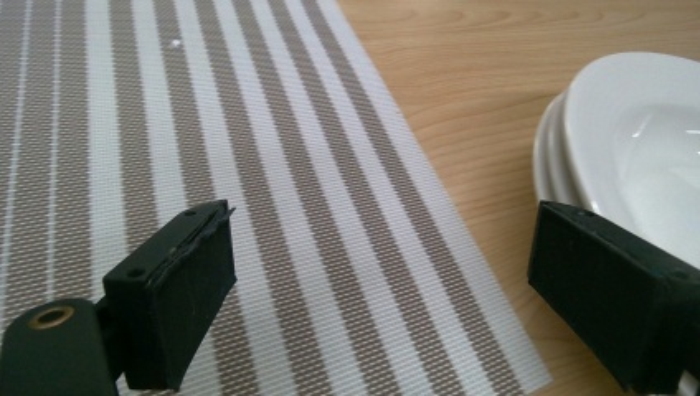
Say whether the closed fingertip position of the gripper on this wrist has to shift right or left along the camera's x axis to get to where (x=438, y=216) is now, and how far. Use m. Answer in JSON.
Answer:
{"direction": "right", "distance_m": 0.032}

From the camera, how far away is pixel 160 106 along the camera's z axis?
0.551 feet

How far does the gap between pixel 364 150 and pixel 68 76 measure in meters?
0.143

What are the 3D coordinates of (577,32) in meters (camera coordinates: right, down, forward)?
(0.197, -0.145, 0.309)

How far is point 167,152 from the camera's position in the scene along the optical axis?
155mm

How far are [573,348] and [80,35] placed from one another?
274 millimetres

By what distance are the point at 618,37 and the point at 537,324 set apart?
12.20 inches

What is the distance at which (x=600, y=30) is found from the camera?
1.051ft

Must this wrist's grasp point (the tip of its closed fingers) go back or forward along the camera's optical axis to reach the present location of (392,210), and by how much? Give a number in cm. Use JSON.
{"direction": "forward", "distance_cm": 5.2}

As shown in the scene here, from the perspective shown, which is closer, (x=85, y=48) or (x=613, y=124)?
(x=613, y=124)

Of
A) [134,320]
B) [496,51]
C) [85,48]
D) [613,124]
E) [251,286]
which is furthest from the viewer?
[496,51]

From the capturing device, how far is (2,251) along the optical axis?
0.121 m

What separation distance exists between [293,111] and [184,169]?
0.202ft

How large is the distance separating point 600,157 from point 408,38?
0.497 feet

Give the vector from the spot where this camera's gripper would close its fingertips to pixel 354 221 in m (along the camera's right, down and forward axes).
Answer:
(-0.008, 0.003, 0.044)

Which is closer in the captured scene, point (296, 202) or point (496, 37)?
point (296, 202)

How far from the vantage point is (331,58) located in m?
0.214

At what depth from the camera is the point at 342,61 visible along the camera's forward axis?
215 millimetres

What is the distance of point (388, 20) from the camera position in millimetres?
252

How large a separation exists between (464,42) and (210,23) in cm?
17.3

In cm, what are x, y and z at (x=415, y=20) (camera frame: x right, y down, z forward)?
(4.7, -12.9, 26.0)

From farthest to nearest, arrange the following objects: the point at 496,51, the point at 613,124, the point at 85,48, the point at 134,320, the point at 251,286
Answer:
the point at 496,51, the point at 85,48, the point at 613,124, the point at 251,286, the point at 134,320

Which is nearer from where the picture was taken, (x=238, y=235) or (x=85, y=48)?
(x=238, y=235)

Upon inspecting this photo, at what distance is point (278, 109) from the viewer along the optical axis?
183mm

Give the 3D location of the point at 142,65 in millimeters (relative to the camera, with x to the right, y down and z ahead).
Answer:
(-104, -67, 179)

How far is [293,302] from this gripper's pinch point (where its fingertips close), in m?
0.048

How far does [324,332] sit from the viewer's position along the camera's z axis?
5.12 inches
